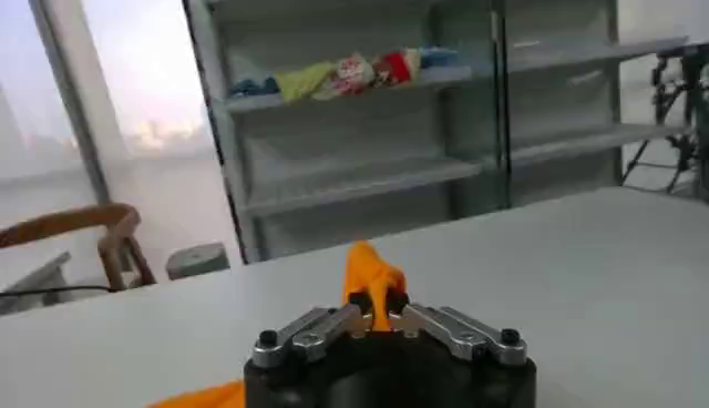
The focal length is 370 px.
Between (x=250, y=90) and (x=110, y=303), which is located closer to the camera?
(x=110, y=303)

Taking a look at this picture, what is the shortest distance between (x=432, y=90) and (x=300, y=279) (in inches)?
53.53

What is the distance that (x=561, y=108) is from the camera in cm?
156.6

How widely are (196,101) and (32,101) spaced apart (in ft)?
2.250

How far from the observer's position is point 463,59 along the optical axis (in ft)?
4.529

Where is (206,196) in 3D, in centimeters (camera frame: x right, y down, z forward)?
(-73.7, -5.8, 180.4)

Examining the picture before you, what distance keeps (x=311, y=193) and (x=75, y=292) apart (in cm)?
104.0

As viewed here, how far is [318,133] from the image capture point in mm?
1611

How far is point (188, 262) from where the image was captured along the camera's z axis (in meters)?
1.548

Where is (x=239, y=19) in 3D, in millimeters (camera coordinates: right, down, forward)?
(-442, -721, 1385)

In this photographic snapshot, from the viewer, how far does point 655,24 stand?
69.72 inches

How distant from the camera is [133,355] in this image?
40.9cm

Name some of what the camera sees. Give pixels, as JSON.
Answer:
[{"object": "orange fabric", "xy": [371, 277]}]

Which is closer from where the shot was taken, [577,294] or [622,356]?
[622,356]

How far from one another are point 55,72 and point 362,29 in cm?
133.8

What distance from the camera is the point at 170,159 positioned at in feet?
5.709

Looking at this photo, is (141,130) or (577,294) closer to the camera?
(577,294)

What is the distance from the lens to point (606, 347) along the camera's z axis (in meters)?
0.314
